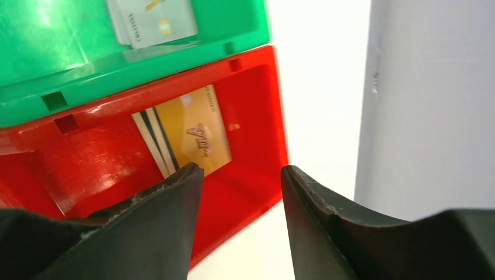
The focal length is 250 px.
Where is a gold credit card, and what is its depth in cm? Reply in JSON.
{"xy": [181, 128], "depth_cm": 21.0}
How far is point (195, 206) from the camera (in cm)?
13.3
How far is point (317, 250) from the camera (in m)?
0.081
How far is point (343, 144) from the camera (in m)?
0.401
